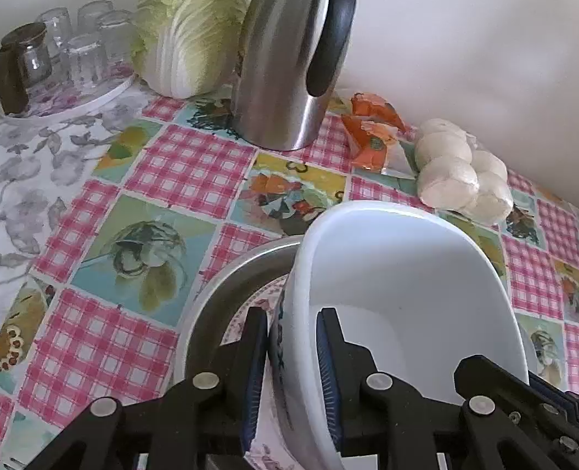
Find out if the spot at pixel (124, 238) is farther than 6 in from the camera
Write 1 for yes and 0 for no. 1
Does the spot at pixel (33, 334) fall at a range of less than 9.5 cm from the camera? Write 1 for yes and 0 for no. 0
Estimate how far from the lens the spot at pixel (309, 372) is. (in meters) 0.081 m
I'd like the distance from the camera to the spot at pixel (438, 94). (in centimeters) 50.3 cm
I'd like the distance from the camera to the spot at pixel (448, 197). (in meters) 0.400 m
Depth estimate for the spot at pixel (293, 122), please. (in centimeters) 39.2 cm
